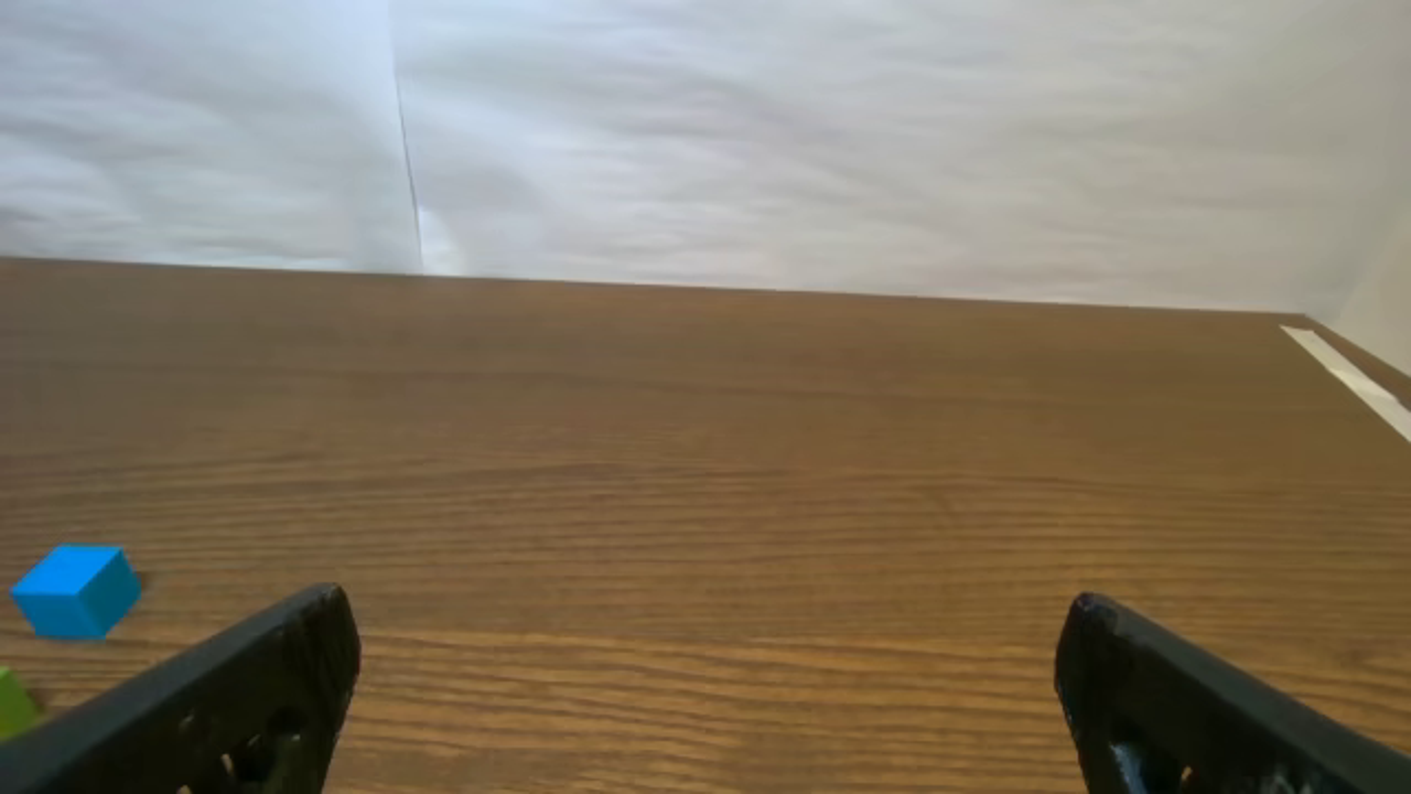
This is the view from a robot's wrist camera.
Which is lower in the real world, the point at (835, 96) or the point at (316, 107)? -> It's the point at (316, 107).
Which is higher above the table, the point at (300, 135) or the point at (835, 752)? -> The point at (300, 135) is higher.
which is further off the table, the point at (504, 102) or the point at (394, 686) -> The point at (504, 102) is higher.
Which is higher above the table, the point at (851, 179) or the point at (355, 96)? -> The point at (355, 96) is higher.
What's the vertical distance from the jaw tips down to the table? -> The drop is 175 mm.
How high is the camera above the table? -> The camera is at 254 mm.
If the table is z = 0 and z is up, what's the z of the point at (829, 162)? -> It's 115 mm up.
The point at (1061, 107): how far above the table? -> Its height is 167 mm.
